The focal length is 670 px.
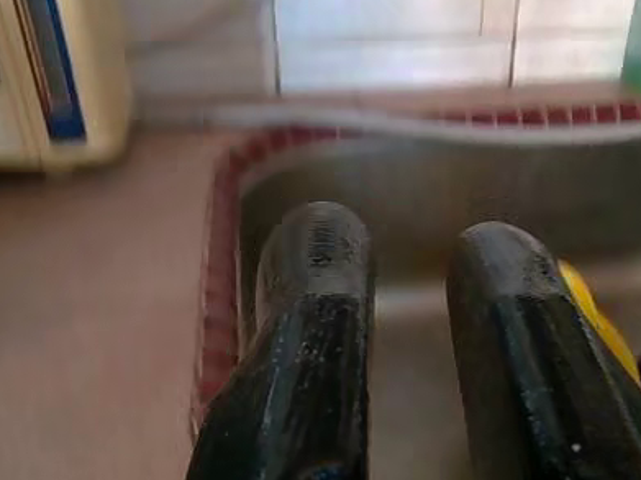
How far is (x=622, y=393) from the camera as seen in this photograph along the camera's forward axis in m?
0.063

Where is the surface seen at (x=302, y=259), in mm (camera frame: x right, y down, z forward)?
(-2, 2, 87)

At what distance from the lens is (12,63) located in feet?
1.055

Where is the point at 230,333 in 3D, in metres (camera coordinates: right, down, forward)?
(-0.035, 0.037, 0.267)

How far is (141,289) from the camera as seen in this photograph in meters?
0.288

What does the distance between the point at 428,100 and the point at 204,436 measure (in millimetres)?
453

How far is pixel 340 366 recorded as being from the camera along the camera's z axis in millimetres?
66

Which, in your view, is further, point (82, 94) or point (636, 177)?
point (636, 177)

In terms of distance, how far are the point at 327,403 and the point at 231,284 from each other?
0.792 feet

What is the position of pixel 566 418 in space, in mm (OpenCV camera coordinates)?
(23, 17, 61)

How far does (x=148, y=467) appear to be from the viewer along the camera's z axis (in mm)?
206

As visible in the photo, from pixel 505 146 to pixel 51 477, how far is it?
348 millimetres

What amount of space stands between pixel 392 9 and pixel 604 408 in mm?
471

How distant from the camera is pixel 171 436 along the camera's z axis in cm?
21.6

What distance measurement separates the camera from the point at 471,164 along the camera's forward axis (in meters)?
0.452

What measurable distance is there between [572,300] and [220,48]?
452 millimetres

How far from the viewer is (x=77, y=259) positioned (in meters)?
0.308

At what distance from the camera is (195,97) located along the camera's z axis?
1.627 ft

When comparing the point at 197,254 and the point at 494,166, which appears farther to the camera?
the point at 494,166

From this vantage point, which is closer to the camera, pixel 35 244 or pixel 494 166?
pixel 35 244

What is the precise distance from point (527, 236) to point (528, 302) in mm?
22

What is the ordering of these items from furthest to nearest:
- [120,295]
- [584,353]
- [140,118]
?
[140,118] → [120,295] → [584,353]

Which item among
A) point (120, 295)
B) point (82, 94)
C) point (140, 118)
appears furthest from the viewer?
point (140, 118)
